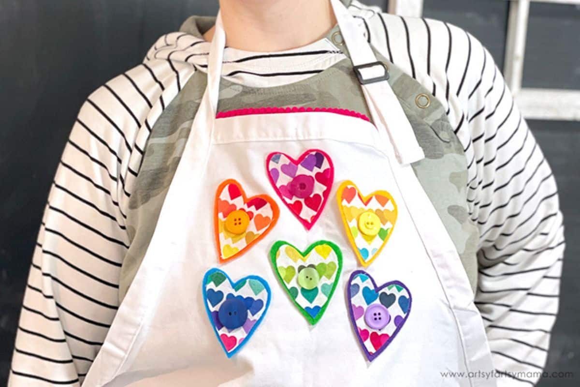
distance from the metal slider buckle at [371, 79] to the pink felt heart at [302, 182] is roughly 144 millimeters
From the lens, the pink felt heart at [302, 182] is about 1098 millimeters away.
Out of the spot at [9, 95] and the spot at [263, 237], the one further from the camera is the spot at [9, 95].
As the crow flies, the green felt heart at [311, 261] to the purple felt heart at [374, 304] is 83 millimeters.
The depth of the purple felt heart at [374, 304] is 1081 millimeters.
